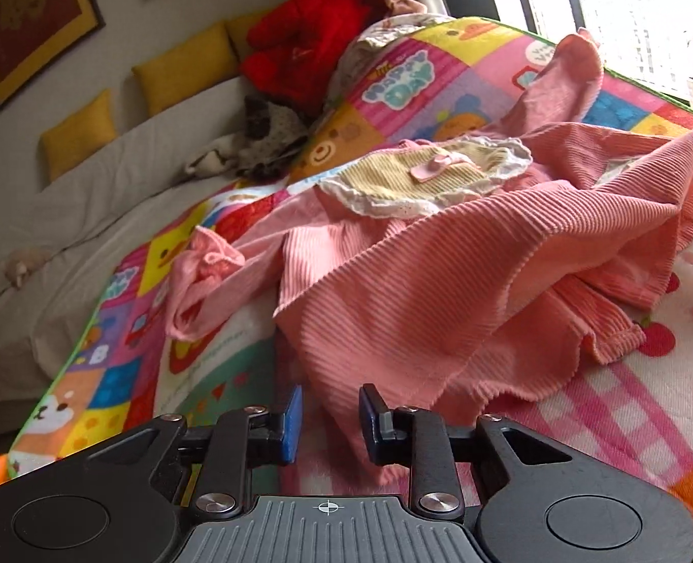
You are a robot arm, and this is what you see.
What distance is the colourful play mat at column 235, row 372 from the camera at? 26.1cm
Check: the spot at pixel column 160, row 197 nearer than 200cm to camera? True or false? true
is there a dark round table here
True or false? false
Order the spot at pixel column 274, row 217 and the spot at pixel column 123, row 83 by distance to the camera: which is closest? the spot at pixel column 274, row 217
